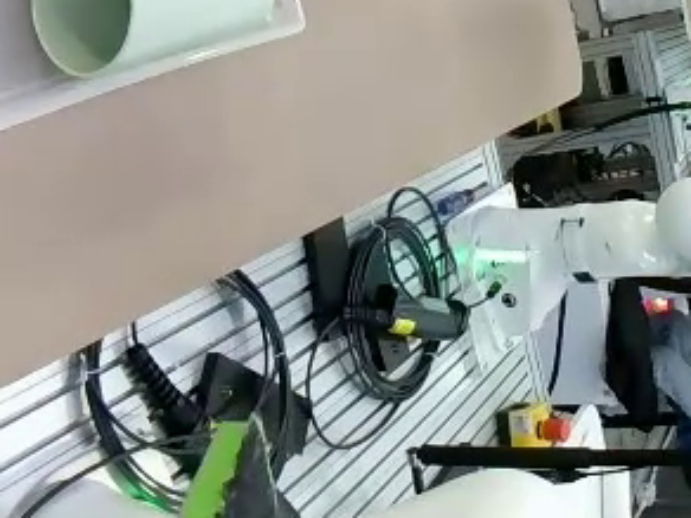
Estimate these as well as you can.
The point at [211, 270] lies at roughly 24in from the camera.
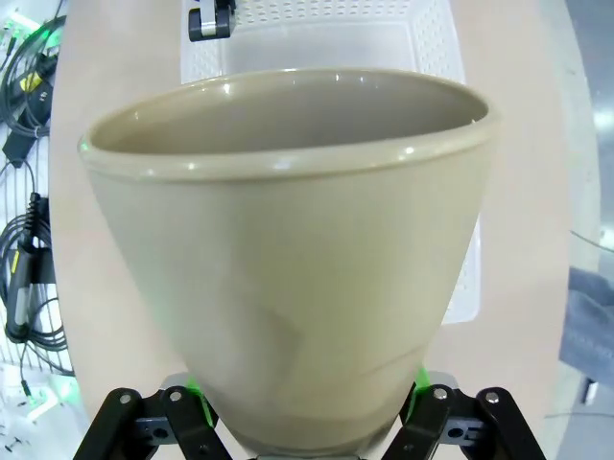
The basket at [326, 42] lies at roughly 12in from the camera.
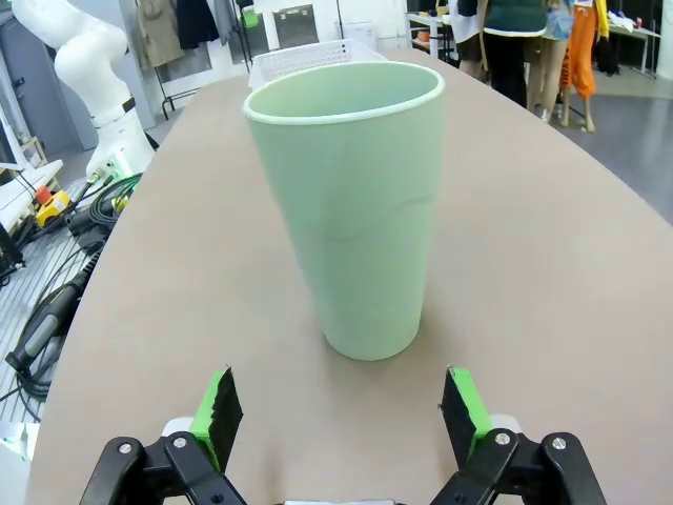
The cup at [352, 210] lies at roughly 6in from the camera.
